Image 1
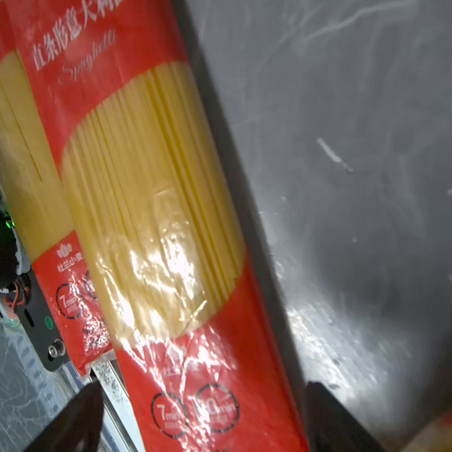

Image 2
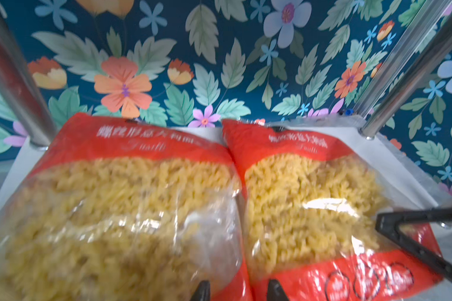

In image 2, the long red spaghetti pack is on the right.
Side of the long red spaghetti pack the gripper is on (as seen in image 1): right
